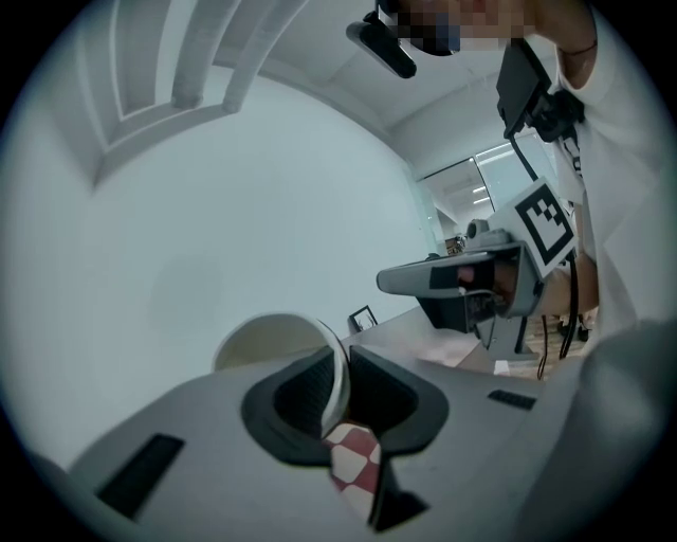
How far is the spot at (272, 175) to the spot at (298, 300)?
(a) 9.7 inches
(b) 19.4 inches
(c) 38.8 inches
(b)
Which of these two is further from the camera: the spot at (363, 195), the spot at (344, 322)?
(a) the spot at (344, 322)
(b) the spot at (363, 195)
(b)
How far off is the spot at (323, 123) from whoever took this picture?
(a) 34.5 inches
(b) 18.3 inches
(c) 65.0 inches
(a)
Which is nearer to the camera, would you say: the spot at (298, 300) or the spot at (246, 237)?
(a) the spot at (246, 237)
(b) the spot at (298, 300)
(a)
How far does the camera sit from the spot at (269, 218)?
(a) 41.3 inches
(b) 84.8 inches
(c) 20.1 inches
(c)
Find the distance between the spot at (272, 175) and the camera.
(a) 37.5 inches
(b) 21.5 inches
(b)
how far is it the spot at (344, 322) to the spot at (363, 195)
(a) 63.9 inches
(b) 44.0 inches
(c) 30.3 inches
(c)
